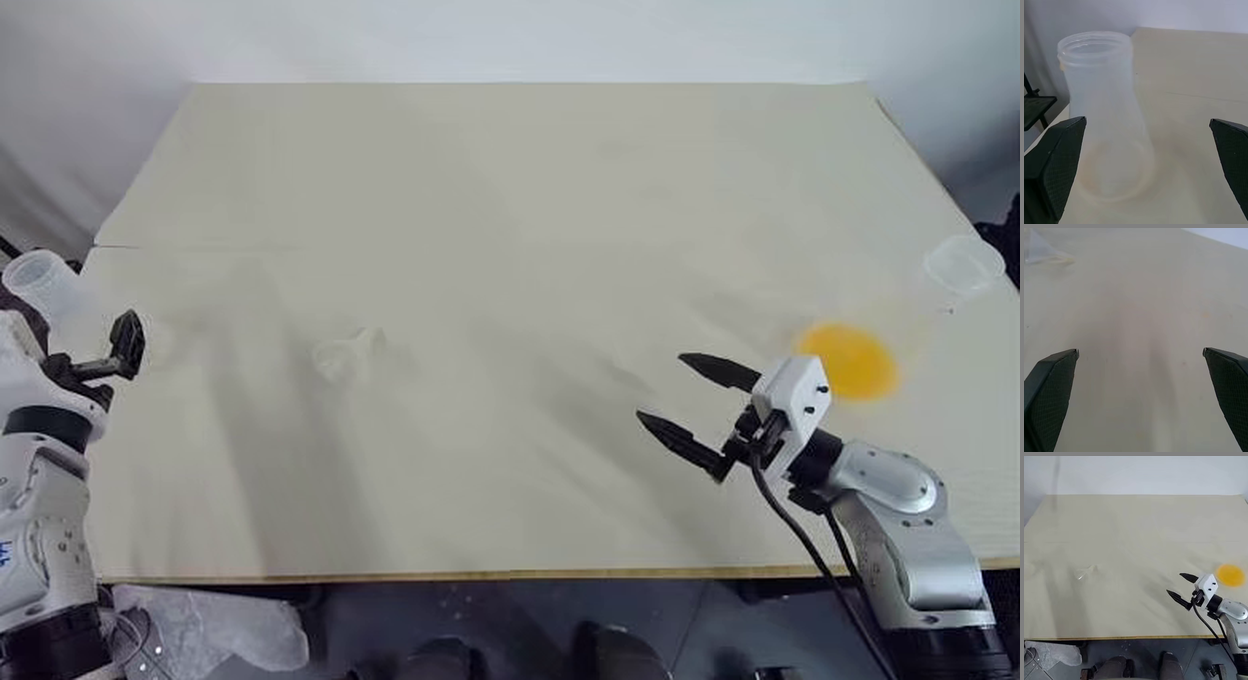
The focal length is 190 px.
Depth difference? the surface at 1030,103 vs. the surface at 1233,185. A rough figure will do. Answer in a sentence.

The surface at 1030,103 is farther by 673 mm.

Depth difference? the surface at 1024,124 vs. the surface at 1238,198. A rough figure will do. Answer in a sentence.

The surface at 1024,124 is farther by 565 mm.

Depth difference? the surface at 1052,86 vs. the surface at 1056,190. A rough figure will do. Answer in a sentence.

The surface at 1052,86 is farther by 859 mm.

